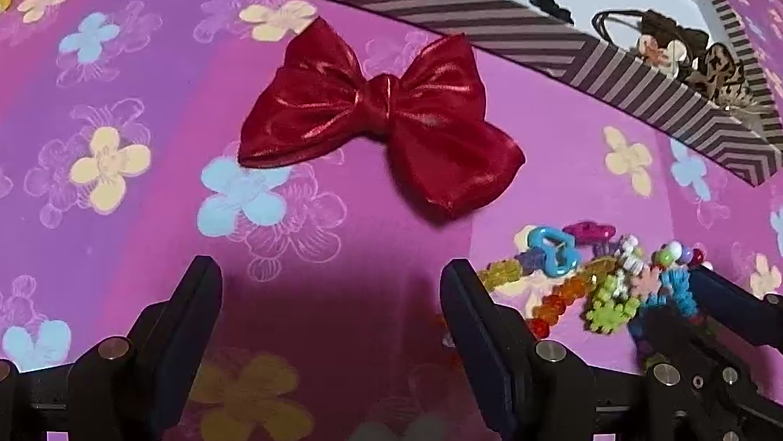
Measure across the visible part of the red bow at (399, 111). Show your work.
True span ≈ 10.0 cm
Edges: (273, 80), (512, 139)
Span in the image = √((512 - 273)² + (139 - 80)²) = 246 px
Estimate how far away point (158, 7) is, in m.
0.218
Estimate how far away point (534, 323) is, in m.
0.137
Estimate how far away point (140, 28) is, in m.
0.209
